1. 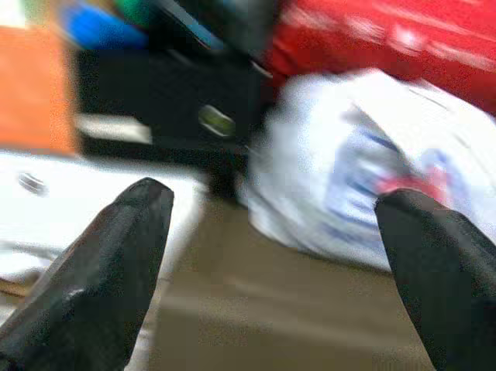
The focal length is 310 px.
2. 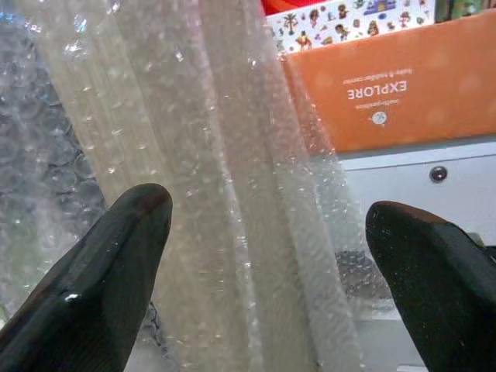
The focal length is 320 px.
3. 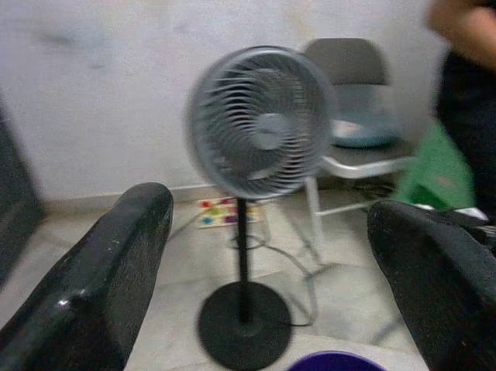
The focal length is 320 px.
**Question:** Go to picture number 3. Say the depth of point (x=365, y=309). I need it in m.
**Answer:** around 0.999 metres

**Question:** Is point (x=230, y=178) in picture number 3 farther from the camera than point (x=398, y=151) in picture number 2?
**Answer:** yes

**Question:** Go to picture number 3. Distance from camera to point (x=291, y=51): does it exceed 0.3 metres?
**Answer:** yes

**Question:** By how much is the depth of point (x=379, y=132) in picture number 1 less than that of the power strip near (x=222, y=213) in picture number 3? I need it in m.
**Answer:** 1.042 metres

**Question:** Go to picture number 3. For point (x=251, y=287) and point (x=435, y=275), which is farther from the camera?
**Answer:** point (x=251, y=287)

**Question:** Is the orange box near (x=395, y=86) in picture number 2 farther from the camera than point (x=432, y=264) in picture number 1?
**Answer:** yes

